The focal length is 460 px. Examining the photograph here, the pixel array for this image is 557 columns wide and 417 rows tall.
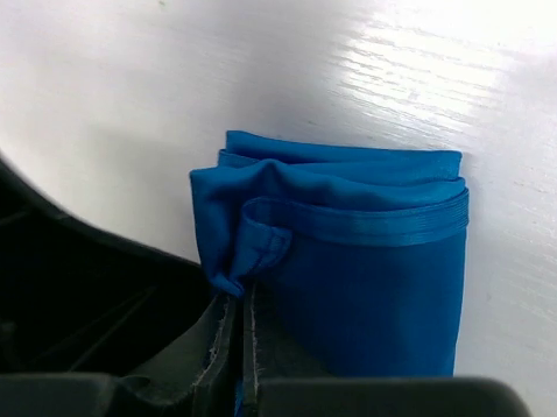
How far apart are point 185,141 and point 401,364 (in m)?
0.10

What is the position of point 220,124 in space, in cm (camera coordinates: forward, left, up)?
(15.6, 2.0, 2.8)

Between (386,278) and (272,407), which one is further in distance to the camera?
(386,278)

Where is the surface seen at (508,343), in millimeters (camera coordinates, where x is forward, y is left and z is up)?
(129, -65, -38)

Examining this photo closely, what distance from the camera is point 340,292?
0.415 feet

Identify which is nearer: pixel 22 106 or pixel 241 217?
pixel 241 217

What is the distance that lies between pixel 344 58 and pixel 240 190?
4.8cm

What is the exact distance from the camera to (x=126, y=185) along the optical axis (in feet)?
0.58

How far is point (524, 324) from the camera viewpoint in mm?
127

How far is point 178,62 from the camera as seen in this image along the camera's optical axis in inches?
6.26

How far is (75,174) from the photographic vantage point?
189 millimetres

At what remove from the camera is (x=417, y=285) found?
0.12 meters

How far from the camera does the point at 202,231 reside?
0.465 ft

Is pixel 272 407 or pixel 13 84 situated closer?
pixel 272 407

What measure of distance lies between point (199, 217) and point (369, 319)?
0.06 meters

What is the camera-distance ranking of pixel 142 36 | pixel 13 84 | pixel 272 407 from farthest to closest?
pixel 13 84, pixel 142 36, pixel 272 407

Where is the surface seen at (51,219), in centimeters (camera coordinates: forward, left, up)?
(10.1, 5.1, -0.2)

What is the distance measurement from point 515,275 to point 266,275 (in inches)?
2.70

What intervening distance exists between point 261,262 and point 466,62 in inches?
3.01

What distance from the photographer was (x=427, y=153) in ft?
0.42

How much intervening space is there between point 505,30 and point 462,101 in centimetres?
1.9

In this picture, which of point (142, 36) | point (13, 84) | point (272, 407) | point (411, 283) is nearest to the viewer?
point (272, 407)

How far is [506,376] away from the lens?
0.429 ft
